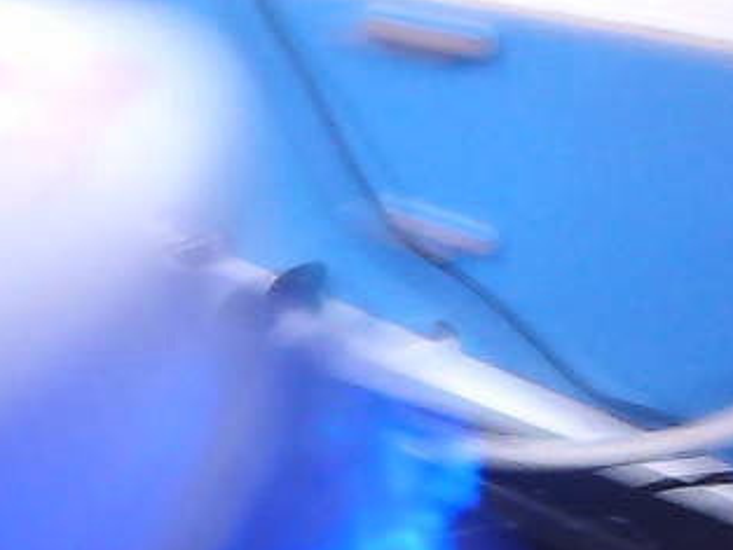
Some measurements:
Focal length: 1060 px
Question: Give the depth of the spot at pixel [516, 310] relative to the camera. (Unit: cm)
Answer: roughly 30.5 centimetres

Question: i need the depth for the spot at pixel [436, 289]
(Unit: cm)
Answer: roughly 32.0 centimetres

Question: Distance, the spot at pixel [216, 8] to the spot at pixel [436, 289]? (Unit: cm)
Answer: roughly 10.8 centimetres

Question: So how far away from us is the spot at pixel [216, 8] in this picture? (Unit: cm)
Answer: roughly 32.0 centimetres

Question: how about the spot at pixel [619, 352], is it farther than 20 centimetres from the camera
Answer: yep

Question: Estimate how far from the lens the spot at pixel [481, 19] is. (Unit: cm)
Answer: roughly 26.6 centimetres

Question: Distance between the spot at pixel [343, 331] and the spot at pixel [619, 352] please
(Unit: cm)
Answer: roughly 8.7 centimetres

